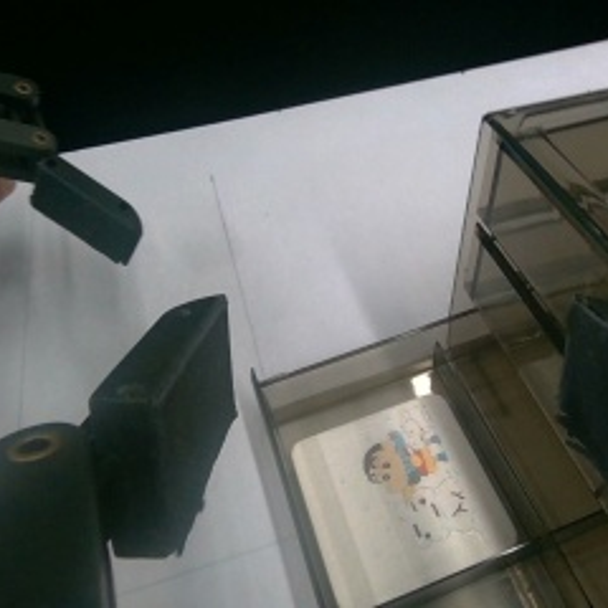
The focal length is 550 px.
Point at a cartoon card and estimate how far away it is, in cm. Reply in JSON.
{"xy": [406, 513], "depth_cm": 17.3}
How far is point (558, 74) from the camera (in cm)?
34.3
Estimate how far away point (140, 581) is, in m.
0.17
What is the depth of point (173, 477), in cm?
7.0
